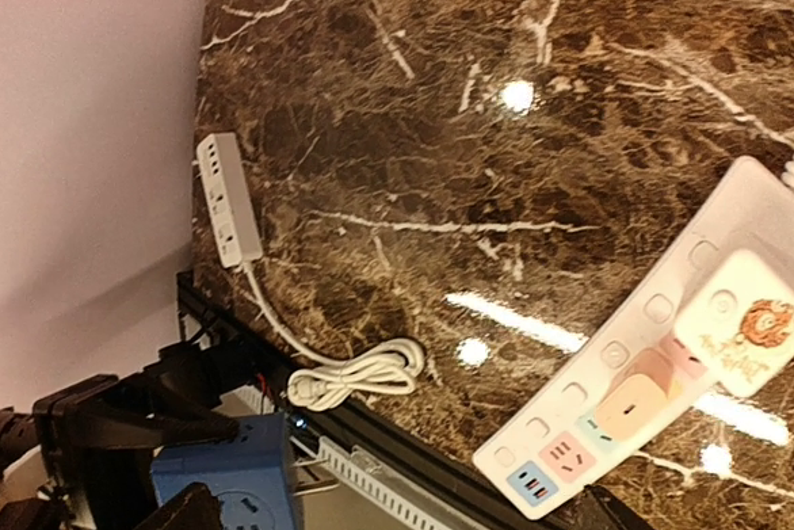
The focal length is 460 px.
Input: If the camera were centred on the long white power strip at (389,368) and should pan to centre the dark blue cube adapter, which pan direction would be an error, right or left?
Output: right
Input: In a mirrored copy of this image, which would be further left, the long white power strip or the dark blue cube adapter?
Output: the long white power strip
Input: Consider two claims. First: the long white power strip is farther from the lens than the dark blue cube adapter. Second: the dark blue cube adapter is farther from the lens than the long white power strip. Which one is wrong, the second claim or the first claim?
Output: the second claim
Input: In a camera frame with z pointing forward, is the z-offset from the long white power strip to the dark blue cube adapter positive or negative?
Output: negative
